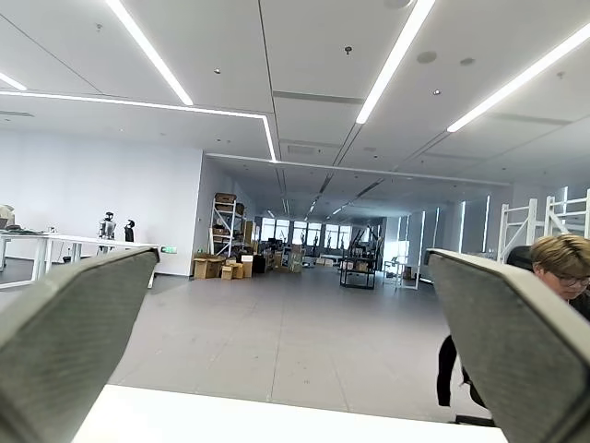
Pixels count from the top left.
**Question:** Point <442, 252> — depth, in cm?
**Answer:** ~8.6 centimetres

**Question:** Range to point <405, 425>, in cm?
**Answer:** ~41.0 centimetres

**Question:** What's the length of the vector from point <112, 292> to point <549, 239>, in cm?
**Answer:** ~143.3 centimetres

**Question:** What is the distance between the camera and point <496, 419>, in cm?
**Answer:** ~6.6 centimetres

